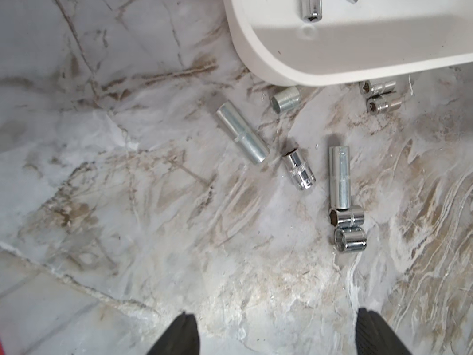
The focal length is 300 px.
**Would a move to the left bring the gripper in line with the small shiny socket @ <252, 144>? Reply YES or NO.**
YES

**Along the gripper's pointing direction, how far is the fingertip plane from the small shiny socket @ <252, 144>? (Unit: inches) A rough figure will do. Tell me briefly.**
The small shiny socket @ <252, 144>: 5 inches.

